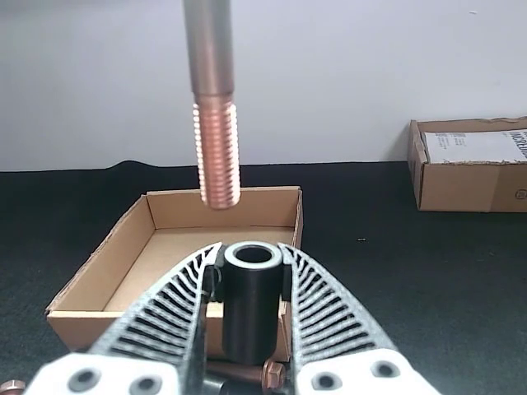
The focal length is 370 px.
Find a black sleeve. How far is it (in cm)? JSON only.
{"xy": [249, 309], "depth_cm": 11.8}
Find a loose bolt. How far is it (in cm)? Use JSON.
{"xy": [246, 375], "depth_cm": 23.1}
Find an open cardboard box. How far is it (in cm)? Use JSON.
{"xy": [82, 328], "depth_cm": 25.4}
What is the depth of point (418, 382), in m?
0.073
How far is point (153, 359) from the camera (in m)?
0.081
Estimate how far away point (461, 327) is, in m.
0.248
